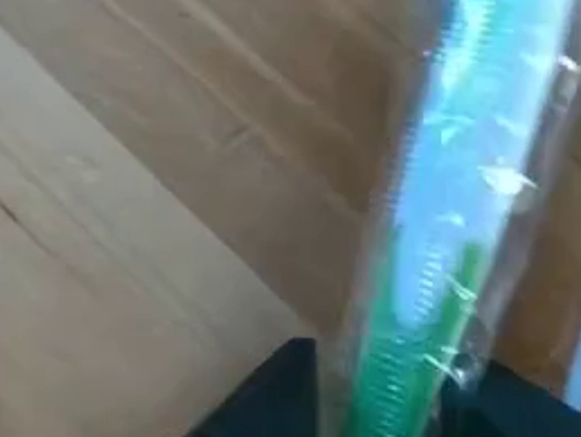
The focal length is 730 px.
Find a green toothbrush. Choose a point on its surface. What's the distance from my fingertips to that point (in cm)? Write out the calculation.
Where the fingertips would meet: pixel (382, 359), depth ≈ 10.9 cm
Green toothbrush: pixel (474, 131), depth ≈ 8.3 cm
Forward = object depth − fingertip depth = 8.3 − 10.9 = -2.6 cm
Right of the fingertips ≈ 0.8 cm
Down from the fingertips ≈ -3.0 cm
Total distance = √(forward² + right² + down²) = √((-2.6)² + 0.8² + (-3.0)²) = 4.0 cm
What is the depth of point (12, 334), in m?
0.102
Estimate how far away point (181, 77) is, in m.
0.095
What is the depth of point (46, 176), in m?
0.097
